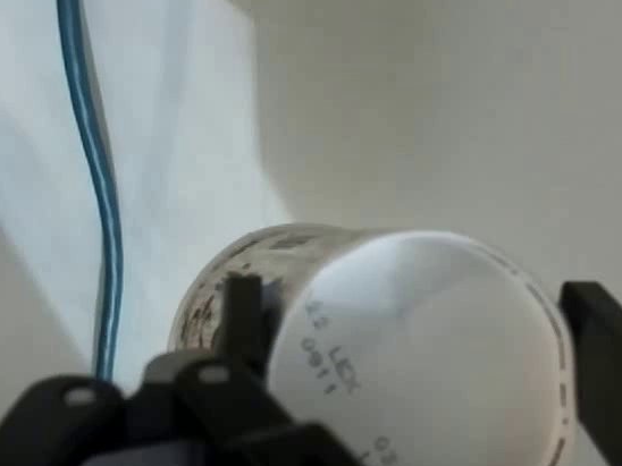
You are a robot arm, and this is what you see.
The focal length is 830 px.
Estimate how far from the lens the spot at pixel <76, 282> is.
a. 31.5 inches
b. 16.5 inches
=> b. 16.5 inches
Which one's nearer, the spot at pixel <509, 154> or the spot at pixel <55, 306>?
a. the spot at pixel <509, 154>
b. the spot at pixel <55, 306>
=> a. the spot at pixel <509, 154>
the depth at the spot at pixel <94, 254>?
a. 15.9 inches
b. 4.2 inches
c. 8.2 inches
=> a. 15.9 inches
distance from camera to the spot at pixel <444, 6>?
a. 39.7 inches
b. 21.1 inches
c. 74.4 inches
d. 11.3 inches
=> d. 11.3 inches
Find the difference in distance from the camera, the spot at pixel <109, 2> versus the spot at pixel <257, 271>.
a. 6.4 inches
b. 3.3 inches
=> a. 6.4 inches
